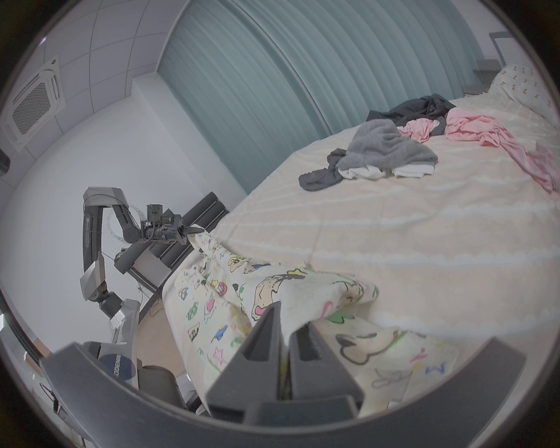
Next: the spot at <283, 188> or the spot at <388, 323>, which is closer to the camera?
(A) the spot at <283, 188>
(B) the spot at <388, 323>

(B)

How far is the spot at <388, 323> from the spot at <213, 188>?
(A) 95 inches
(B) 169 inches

(A)

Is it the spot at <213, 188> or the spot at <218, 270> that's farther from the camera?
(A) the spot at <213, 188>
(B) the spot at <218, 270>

(A)

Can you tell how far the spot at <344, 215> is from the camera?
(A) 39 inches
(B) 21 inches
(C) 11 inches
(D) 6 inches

(C)

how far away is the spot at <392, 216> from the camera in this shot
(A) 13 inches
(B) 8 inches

(B)

